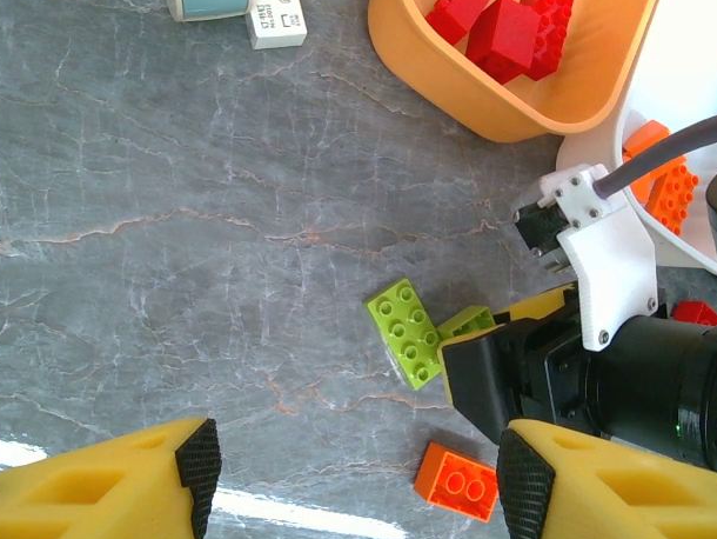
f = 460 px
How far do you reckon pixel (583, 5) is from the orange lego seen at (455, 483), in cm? 35.4
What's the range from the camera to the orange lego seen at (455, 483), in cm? 28.5
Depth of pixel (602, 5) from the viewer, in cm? 33.0
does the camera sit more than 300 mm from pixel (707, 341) no
